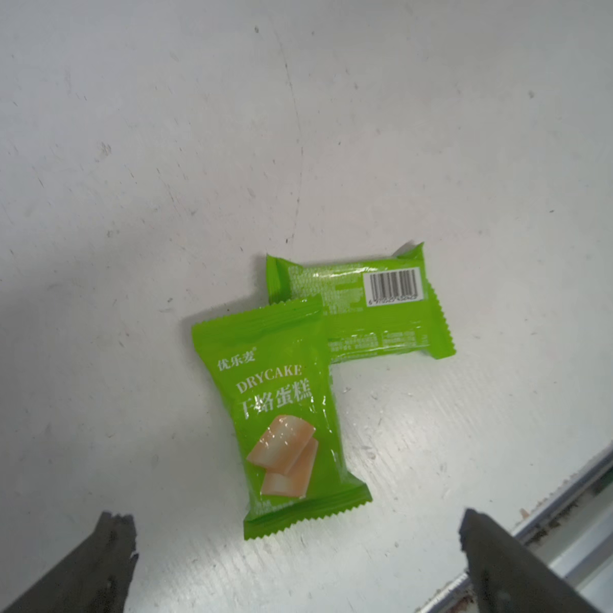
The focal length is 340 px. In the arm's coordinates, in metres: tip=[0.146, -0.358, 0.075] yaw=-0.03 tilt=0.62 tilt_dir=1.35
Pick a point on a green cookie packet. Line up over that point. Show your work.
Green cookie packet: pixel (263, 350)
Spot straight below the gripper: (263, 472)
Gap right in the picture: about 0.000 m
Gap up in the picture: about 0.048 m
Picture right, in the arm's axes = (cos(yaw), sin(yaw)) = (cos(-0.03), sin(-0.03)) = (1.000, -0.030)
Picture up, in the arm's axes = (-sin(yaw), cos(yaw)) = (0.030, 1.000)
Move = gap right * picture right + gap up * picture up = 0.000 * (1.000, -0.030) + 0.048 * (0.030, 1.000) = (0.001, 0.048) m
Goal = tip + move = (0.146, -0.358) + (0.001, 0.048) = (0.147, -0.310) m
Length of the move = sqrt(0.001^2 + 0.048^2) = 0.048 m
Lined up already (within 0.02 m)? 0.048 >= 0.02, so no
